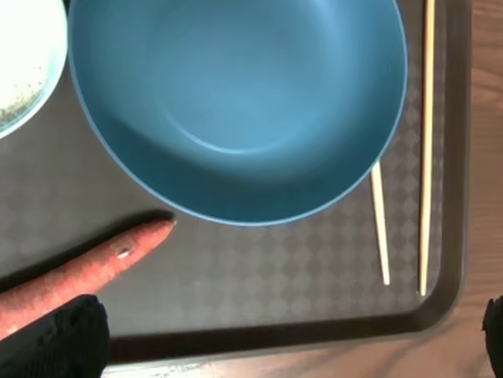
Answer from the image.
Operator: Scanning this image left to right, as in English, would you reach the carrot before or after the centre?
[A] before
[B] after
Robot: [A] before
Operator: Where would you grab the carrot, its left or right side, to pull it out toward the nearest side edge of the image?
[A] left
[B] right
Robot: [A] left
